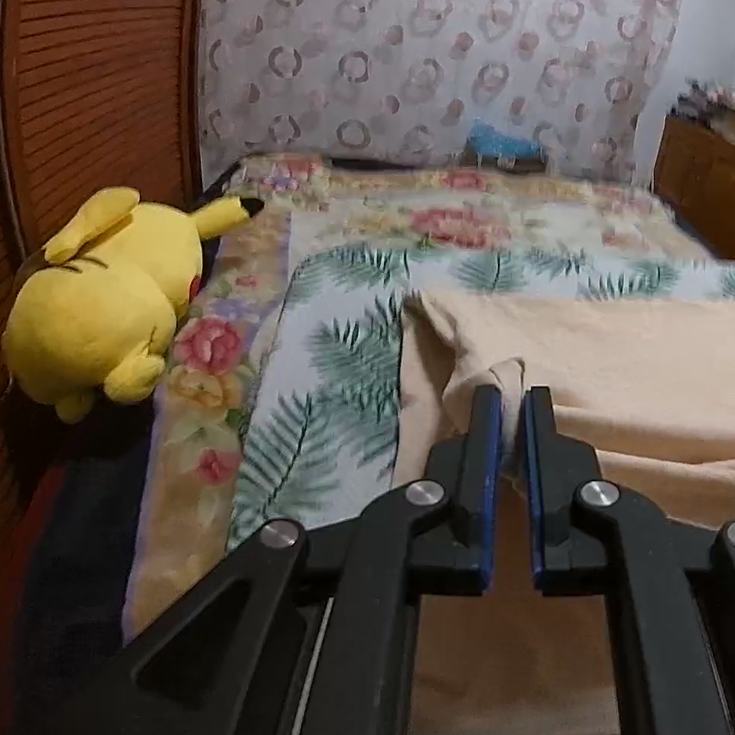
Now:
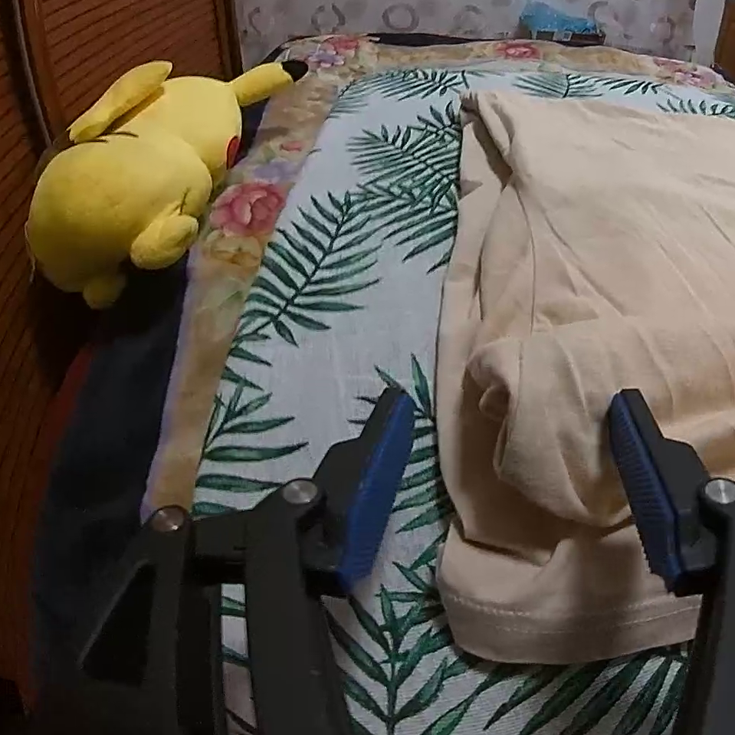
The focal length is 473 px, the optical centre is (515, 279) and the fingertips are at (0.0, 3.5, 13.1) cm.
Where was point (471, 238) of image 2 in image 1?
[410, 450]
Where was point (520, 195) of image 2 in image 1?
[457, 394]
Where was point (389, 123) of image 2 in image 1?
[340, 317]
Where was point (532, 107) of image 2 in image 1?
[465, 304]
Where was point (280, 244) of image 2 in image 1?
[257, 442]
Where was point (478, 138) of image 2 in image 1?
[417, 342]
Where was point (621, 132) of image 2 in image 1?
[544, 329]
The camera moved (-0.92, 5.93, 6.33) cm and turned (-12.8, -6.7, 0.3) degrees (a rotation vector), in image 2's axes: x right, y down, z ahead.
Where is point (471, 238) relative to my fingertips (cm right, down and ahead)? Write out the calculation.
Same point in image 1: (410, 450)
Lens distortion: too large to triangulate
Depth by eye ≈ 21.6 cm
Right of the camera = (x - centre x) · depth / focal length = (471 - 515) · 21.6 / 473 = -2.0 cm
Down from the camera = (y - centre y) · depth / focal length = (238 - 279) · 21.6 / 473 = -1.9 cm
Offset = (right, down, depth) - fingertips = (-2.0, -1.9, 21.6) - (0.0, 3.5, 13.1) = (-2.0, -5.4, 8.5) cm
Would the fingertips close on that exact spot? no
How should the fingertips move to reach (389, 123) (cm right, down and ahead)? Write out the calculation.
Same point in image 1: (340, 317)
Lens distortion: too large to triangulate
Depth by eye ≈ 31.9 cm
Right of the camera ≈ -9.0 cm
Down from the camera ≈ -11.2 cm
Offset = (right, down, depth) - fingertips = (-9.0, -11.2, 31.9) - (0.0, 3.5, 13.1) = (-9.0, -14.7, 18.8) cm
Would the fingertips close on that exact spot? no
